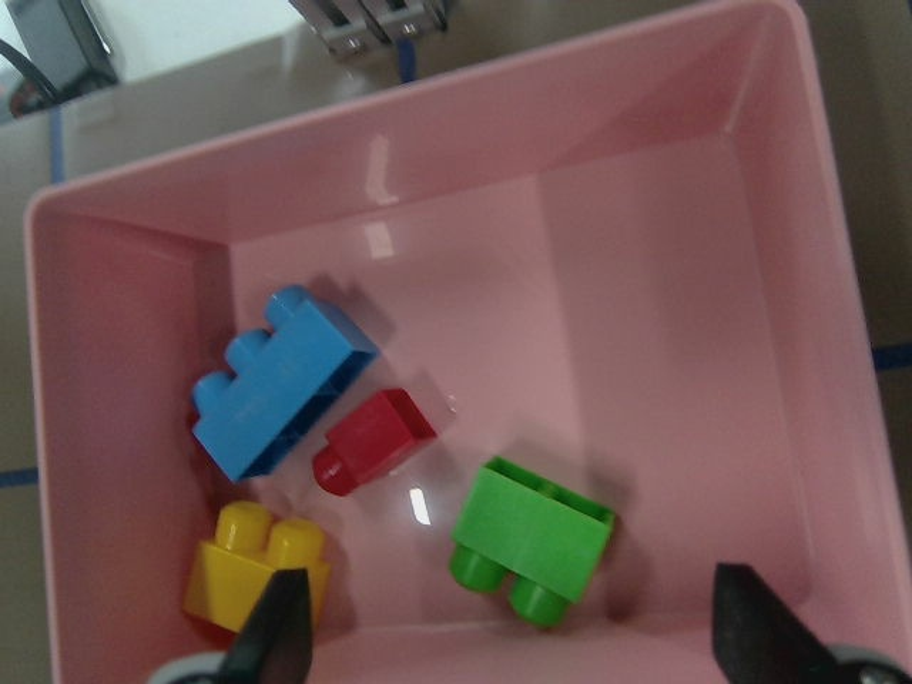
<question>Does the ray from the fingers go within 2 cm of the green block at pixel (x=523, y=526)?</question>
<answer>No</answer>
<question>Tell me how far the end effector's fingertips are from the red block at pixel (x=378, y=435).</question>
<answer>17.0 cm</answer>
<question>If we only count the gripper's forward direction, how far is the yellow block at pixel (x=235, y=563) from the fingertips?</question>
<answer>16.6 cm</answer>
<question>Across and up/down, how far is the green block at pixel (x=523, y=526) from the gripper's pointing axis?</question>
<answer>1.7 cm right; 4.0 cm down</answer>
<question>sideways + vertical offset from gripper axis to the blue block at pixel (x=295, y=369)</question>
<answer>9.2 cm left; 2.6 cm up</answer>
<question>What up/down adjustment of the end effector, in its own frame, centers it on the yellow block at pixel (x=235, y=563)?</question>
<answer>7.3 cm down</answer>
